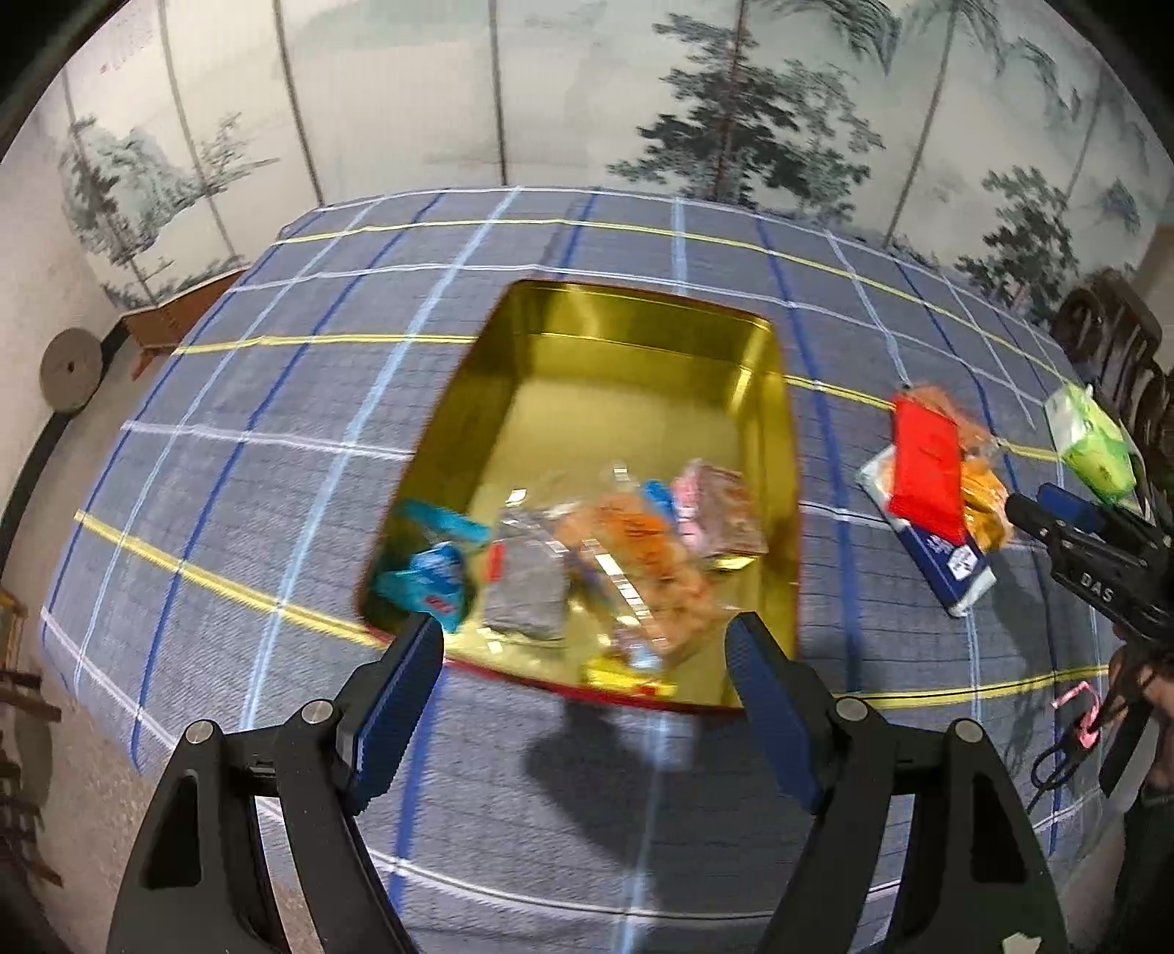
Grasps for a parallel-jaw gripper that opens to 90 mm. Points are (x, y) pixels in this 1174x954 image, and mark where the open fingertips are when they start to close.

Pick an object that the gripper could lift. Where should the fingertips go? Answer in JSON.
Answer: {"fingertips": [[583, 732], [597, 670]]}

